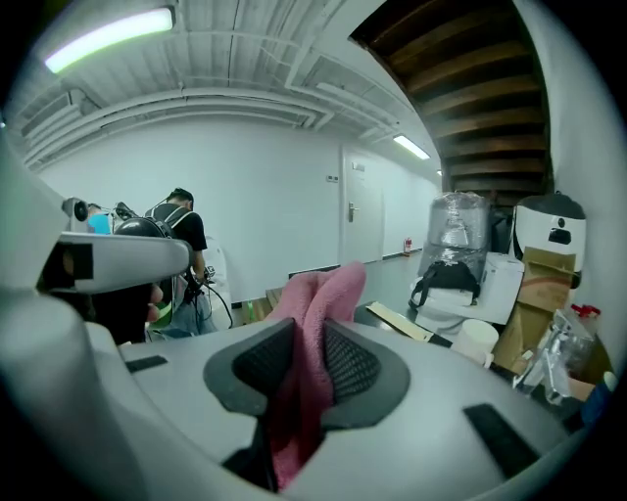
Is the gap between the camera and the point at [419, 128] smaller than 4 m?
Yes
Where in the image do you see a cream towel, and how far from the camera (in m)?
Cream towel not visible
Answer this for the image: the towel closer to the camera than the point at [235, 242]?
Yes
Could you estimate how far the point at [407, 169] is from the camera (m)? Roughly is fine.
About 3.0 m
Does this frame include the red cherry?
No
